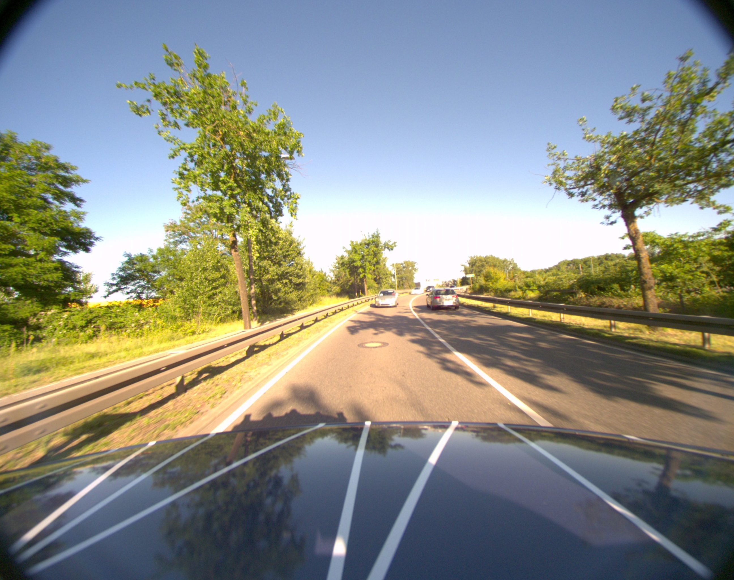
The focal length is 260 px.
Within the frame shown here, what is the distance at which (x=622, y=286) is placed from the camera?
1292 cm

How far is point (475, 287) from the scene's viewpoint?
32.6m

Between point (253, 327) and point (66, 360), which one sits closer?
point (66, 360)

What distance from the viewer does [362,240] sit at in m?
30.6

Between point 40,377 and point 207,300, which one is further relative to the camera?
point 207,300

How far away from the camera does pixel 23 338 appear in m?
9.43

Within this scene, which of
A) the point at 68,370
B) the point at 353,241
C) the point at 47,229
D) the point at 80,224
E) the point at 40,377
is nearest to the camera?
the point at 40,377

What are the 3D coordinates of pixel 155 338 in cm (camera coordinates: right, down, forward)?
(-842, 180, 1020)

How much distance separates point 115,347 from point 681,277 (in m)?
21.5

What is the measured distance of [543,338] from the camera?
8.06 m

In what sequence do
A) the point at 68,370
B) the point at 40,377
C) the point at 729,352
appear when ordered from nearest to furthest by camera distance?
the point at 729,352 → the point at 40,377 → the point at 68,370

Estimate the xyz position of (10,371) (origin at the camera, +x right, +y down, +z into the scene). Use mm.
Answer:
(-9381, 2047, 6764)

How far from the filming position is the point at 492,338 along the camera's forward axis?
8112 millimetres

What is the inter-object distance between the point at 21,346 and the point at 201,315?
6679 mm

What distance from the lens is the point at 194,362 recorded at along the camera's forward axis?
3.66 metres

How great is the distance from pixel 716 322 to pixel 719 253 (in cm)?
429

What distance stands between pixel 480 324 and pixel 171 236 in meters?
32.8

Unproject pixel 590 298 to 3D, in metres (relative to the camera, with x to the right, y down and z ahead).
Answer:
(11.41, 0.26, 13.23)

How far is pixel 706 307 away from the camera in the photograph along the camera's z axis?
849 centimetres

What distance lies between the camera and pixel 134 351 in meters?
8.36

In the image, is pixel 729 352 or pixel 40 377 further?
pixel 40 377

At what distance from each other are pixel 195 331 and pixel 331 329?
578cm

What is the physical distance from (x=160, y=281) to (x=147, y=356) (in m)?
14.5
